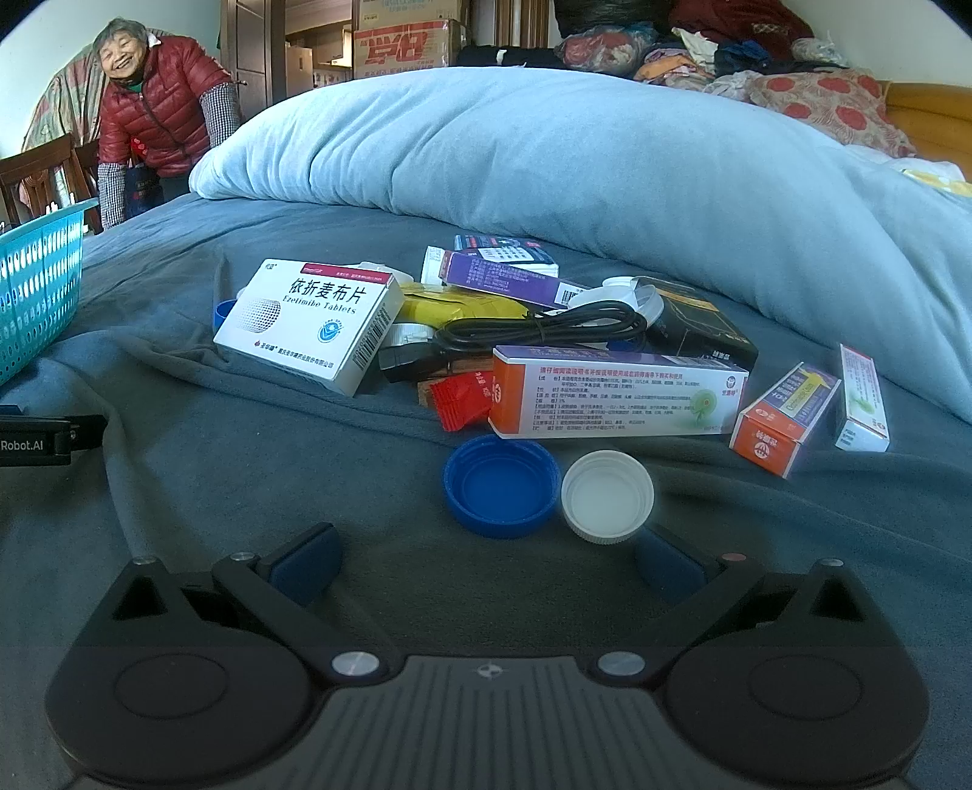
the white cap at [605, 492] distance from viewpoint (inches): 5.7
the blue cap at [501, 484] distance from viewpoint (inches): 6.0
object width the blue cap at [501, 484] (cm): 3.8
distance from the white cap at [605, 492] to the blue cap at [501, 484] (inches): 1.4
